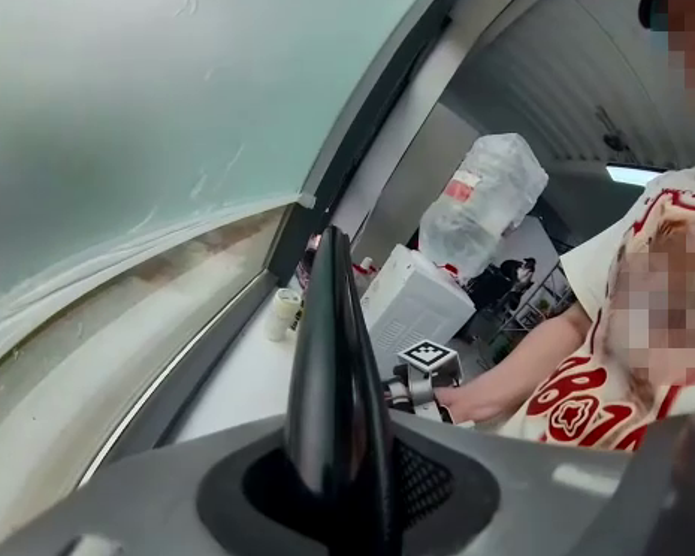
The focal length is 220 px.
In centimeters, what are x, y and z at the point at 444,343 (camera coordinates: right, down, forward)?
(34.2, 22.4, 73.8)

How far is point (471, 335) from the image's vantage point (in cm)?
321.7

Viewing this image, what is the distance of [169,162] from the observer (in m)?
0.20

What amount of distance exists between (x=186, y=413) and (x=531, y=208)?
110.2 centimetres

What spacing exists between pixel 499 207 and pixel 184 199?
73.4 centimetres

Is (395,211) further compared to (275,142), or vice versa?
(395,211)

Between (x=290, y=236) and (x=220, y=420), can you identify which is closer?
(x=220, y=420)

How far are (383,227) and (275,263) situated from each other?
1.11m

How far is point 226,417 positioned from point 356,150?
3.163 feet

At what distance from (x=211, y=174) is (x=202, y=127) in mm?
82

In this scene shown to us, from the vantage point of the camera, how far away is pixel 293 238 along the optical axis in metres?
0.94

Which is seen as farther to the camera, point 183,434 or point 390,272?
point 390,272

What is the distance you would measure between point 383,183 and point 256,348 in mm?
1537

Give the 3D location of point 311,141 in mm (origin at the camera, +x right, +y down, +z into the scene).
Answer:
(-109, -431, 650)

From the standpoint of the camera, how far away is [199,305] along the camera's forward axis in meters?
0.60

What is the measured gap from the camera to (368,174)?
1.69 metres

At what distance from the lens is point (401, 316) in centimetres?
70.1

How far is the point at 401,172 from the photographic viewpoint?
5.476 feet

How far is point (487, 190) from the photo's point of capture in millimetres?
568

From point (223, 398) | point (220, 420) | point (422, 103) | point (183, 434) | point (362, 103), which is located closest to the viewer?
point (183, 434)

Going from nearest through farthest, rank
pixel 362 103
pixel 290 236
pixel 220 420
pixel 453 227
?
1. pixel 220 420
2. pixel 453 227
3. pixel 362 103
4. pixel 290 236

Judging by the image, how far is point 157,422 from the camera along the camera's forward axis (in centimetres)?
31.2

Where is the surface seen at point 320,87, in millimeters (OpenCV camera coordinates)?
(-59, -453, 449)
